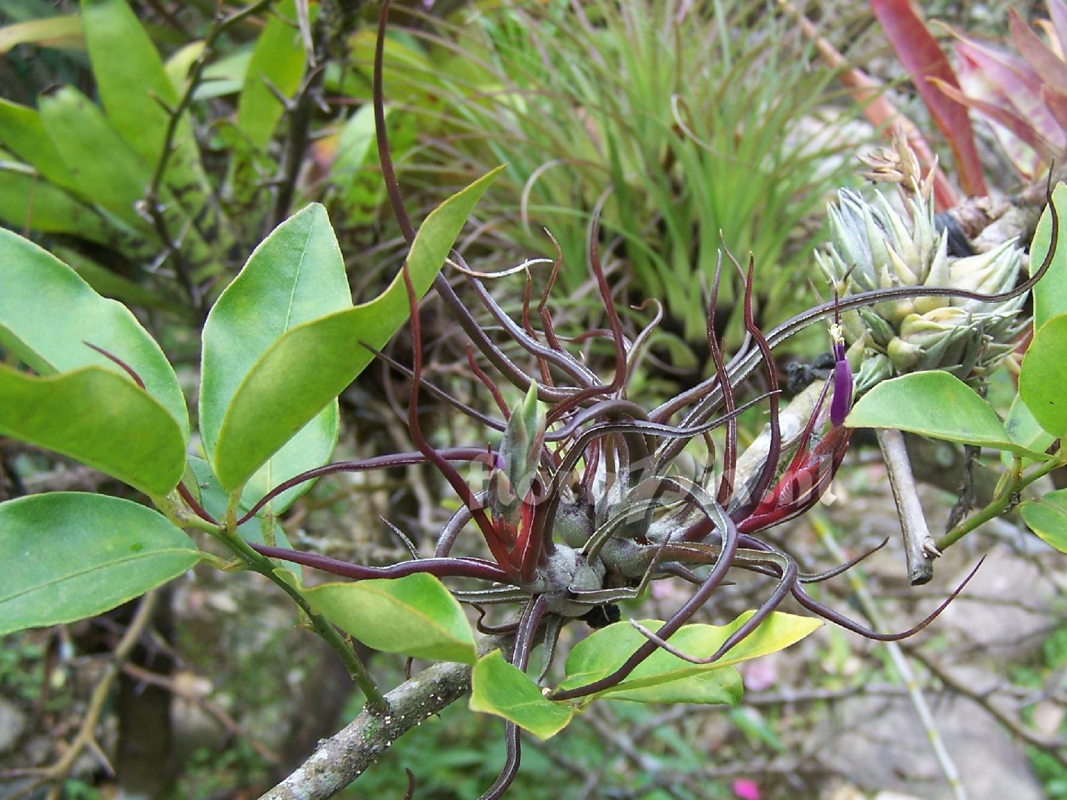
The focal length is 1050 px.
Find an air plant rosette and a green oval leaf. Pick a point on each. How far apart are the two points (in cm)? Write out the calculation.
Air plant rosette: at (914, 261), depth ≈ 40.0 cm
Green oval leaf: at (326, 352), depth ≈ 26.8 cm
Difference across the image ≈ 19.0 cm
Depth difference = 40.0 − 26.8 = 13.2 cm
Total distance = √(difference across the image² + depth difference²) = √(19.0² + 13.2²) = 23.1 cm
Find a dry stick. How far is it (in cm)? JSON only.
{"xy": [908, 508], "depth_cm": 34.9}
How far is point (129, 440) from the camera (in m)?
0.263
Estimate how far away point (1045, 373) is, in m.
0.315
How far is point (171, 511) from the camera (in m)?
0.302
